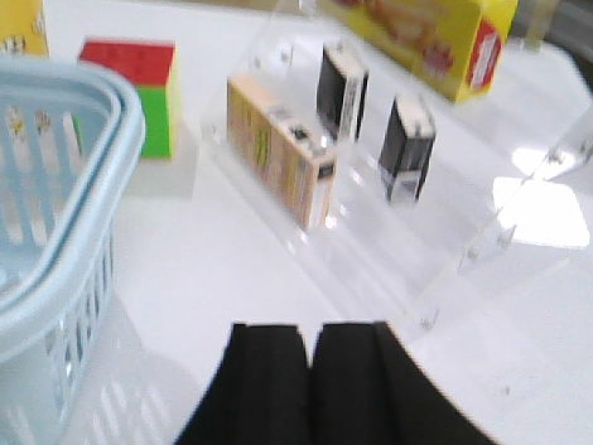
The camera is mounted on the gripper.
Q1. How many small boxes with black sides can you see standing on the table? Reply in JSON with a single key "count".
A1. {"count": 2}

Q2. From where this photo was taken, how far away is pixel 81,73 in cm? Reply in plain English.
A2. Approximately 39.7 cm.

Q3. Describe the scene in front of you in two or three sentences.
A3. I'm looking at a pale table with a slatted plastic basket on the left and several small boxes standing further back. A clear, see-through item lies around some of the boxes, and a bright package sits near the top edge. My dark gripper fingers are visible at the bottom of the view.

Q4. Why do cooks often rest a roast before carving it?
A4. So it keeps more of its juices.

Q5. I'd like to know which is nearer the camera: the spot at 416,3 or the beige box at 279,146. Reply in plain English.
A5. The spot at 416,3.

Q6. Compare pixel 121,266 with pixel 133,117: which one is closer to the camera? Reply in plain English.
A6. It looks like pixel 133,117 is nearer.

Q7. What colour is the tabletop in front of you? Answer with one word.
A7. White

